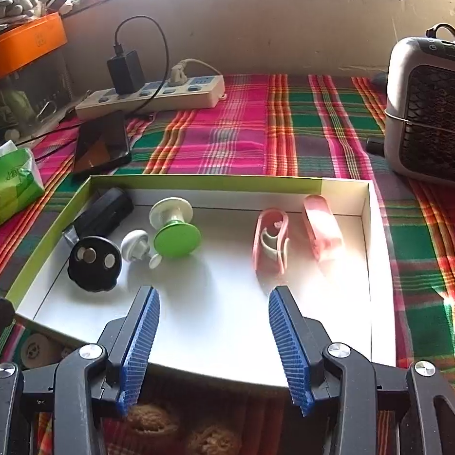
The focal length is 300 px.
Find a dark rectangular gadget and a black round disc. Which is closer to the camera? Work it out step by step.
Dark rectangular gadget: pixel (104, 213), depth ≈ 23.6 cm
Black round disc: pixel (94, 263), depth ≈ 20.9 cm
Compare the depths: 20.9 < 23.6
Closer: black round disc
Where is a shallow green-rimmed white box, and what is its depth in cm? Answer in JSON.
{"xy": [214, 182], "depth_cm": 23.2}
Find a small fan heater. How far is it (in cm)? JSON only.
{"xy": [445, 111], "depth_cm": 17.8}
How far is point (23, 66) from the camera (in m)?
0.41
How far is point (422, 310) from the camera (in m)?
0.15
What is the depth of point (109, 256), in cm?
21.0
